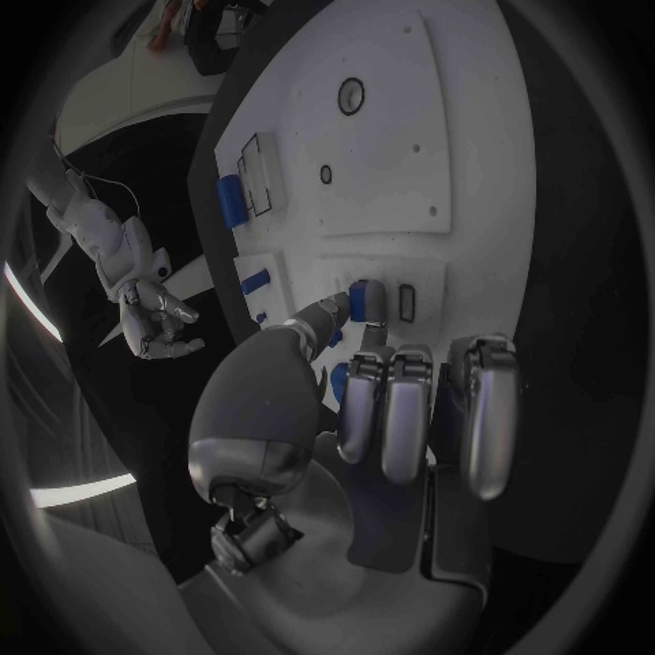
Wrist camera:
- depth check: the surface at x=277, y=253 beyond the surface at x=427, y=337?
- Yes.
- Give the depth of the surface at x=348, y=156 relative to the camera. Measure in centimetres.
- 10.7 cm.
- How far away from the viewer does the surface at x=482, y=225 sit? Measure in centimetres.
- 7.9 cm.
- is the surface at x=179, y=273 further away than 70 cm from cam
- Yes.
